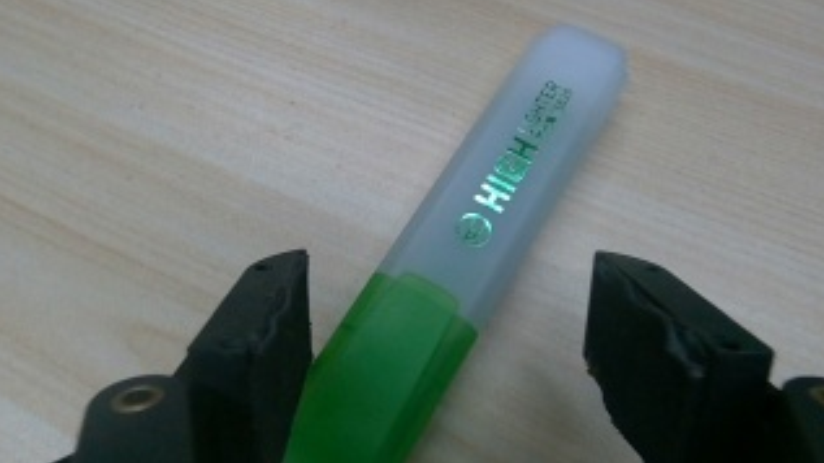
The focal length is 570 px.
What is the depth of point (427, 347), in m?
0.11
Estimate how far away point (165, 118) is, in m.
0.14
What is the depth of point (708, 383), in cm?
6.5
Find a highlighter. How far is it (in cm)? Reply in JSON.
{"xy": [399, 347], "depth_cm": 11.0}
